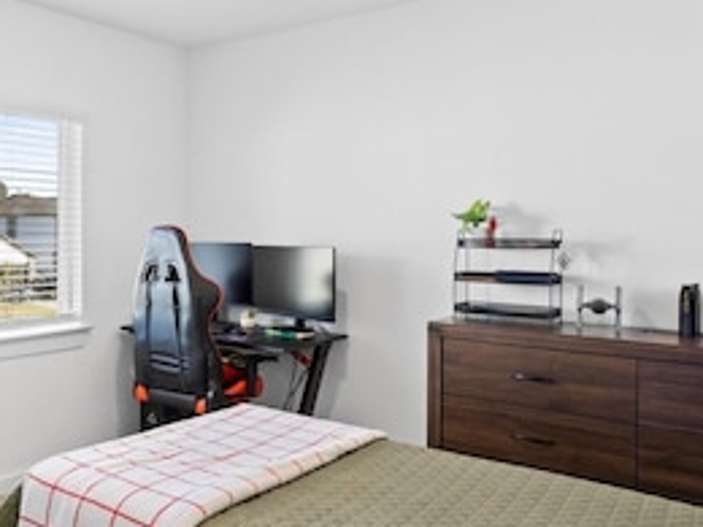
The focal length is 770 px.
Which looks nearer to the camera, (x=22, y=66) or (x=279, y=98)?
(x=22, y=66)

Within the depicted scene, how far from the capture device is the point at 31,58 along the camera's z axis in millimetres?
3629

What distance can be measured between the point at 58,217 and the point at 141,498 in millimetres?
2515

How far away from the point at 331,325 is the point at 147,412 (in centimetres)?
111

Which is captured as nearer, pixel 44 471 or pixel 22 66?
pixel 44 471

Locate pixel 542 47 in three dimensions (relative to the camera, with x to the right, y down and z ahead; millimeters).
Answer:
(828, -997, 3720)

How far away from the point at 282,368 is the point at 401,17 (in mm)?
2046

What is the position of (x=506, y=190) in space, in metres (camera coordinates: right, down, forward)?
(0.69, -0.35, 3.83)

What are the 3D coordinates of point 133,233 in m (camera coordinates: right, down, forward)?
(-1.29, -0.17, 4.37)

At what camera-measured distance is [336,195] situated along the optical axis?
4271mm

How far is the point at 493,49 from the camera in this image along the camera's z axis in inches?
150

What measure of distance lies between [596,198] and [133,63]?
255 cm

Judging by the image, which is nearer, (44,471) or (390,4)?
(44,471)

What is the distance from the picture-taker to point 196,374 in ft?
11.1

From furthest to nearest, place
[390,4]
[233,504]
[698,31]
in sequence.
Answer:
[390,4] > [698,31] > [233,504]

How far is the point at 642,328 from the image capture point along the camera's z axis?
11.7 ft

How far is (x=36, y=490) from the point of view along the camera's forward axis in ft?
6.45

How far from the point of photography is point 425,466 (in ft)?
7.84

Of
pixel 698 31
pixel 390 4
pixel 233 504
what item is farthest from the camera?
pixel 390 4

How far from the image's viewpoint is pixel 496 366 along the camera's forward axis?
342 centimetres

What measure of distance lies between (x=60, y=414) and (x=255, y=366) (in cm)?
109

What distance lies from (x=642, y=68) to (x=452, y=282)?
1.24 m

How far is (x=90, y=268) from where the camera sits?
4.08 m
